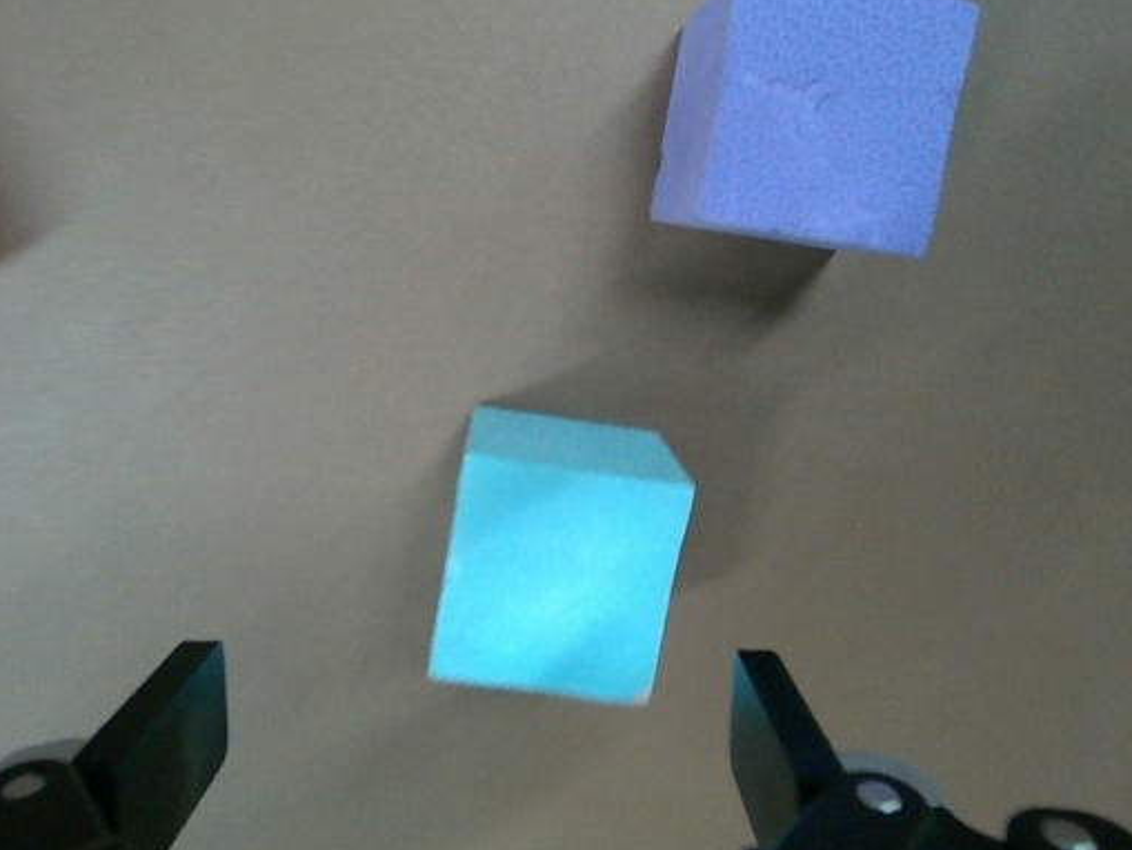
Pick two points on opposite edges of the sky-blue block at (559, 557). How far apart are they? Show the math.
Real size: about 5.7 cm
Edge pixels: (449, 540), (673, 576)
Size in the image = sqrt((673 - 449)^2 + (576 - 540)^2) = 227 px
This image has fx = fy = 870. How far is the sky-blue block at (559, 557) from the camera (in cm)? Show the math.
Depth = focal length * real size / size in the image = 870 * 5.7 / 227 = 21.8 cm
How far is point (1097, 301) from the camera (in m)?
0.264
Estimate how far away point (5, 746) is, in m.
0.285
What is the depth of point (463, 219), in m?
0.257
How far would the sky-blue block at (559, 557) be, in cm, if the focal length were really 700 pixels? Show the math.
Depth = focal length * real size / size in the image = 700 * 5.7 / 227 = 17.6 cm
